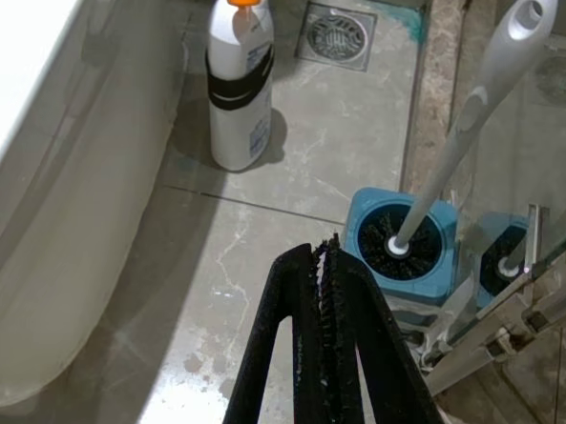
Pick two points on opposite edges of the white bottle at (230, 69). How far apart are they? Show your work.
Physical span: about 6.5 cm
Opposite edges: (208, 69), (270, 69)
Apparent span = 270 - 208 = 62 px
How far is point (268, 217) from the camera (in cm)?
75.9
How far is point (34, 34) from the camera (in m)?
0.350
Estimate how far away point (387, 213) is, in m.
0.578
